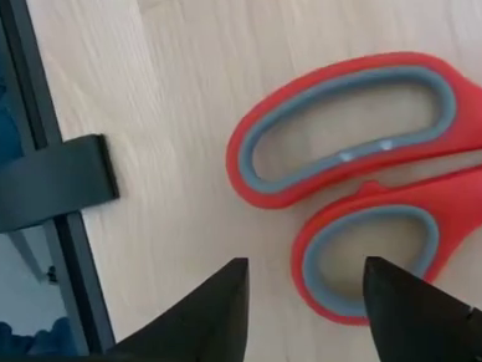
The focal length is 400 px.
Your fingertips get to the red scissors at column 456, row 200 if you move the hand 41 mm right, 18 mm up and 7 mm forward.
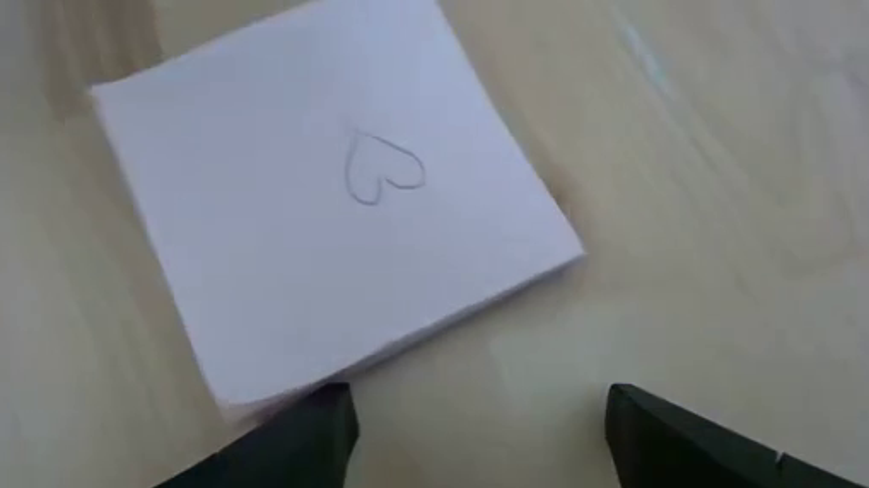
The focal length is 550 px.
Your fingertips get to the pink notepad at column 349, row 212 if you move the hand 25 mm left, 36 mm up and 10 mm forward.
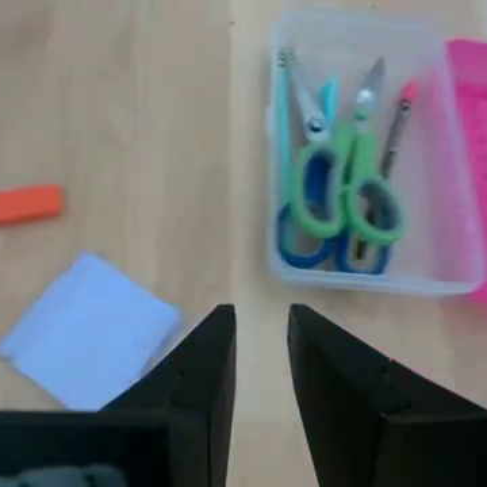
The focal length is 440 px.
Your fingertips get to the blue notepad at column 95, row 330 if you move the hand 80 mm left, 76 mm down and 118 mm forward.
